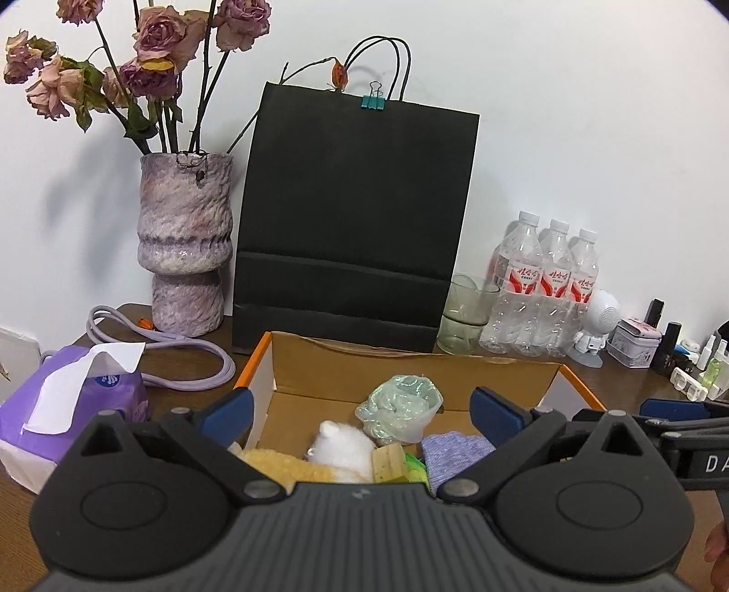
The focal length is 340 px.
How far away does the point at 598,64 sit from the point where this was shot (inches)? 14.7 inches
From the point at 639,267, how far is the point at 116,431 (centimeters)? 78.2 centimeters
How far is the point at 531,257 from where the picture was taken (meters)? 0.454 meters
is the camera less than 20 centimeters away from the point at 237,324 no
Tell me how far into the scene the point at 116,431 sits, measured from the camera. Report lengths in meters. 0.069 meters
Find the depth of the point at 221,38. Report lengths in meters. 0.232 meters
